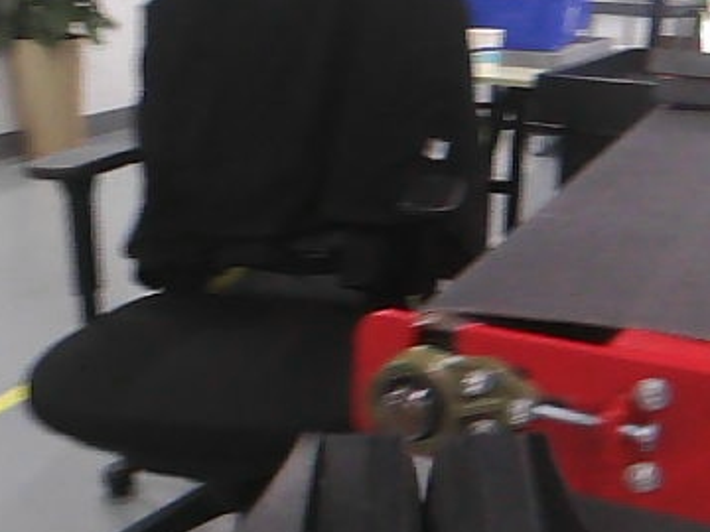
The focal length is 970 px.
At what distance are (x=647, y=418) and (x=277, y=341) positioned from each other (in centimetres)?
97.9

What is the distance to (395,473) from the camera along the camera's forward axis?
99 mm

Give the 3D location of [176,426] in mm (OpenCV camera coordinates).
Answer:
(-232, 211, 1312)

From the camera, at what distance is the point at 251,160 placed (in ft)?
5.094

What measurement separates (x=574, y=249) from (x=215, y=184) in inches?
36.82

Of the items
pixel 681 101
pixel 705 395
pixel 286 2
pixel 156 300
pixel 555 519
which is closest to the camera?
pixel 555 519

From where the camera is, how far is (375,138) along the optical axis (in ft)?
4.771

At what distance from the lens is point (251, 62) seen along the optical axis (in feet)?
4.964

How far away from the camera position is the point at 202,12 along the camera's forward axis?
155.5cm

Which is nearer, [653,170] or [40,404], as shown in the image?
[653,170]

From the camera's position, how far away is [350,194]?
1.496 m

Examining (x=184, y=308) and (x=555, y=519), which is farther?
(x=184, y=308)

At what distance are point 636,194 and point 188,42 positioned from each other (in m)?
0.906

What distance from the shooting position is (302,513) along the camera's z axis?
0.304 feet

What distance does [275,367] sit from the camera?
1.406 metres

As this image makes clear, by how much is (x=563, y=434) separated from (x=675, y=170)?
487 millimetres

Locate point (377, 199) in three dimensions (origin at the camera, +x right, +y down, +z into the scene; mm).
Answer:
(36, -100, 1481)

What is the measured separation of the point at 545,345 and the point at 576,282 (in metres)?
0.112

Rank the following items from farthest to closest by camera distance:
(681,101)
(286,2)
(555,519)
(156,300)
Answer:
(156,300), (286,2), (681,101), (555,519)

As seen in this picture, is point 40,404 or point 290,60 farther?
point 290,60

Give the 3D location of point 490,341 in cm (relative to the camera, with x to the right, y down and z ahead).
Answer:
(8.2, 4.6, 58.7)

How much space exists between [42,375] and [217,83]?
1.681 feet

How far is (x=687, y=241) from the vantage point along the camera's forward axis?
760 millimetres
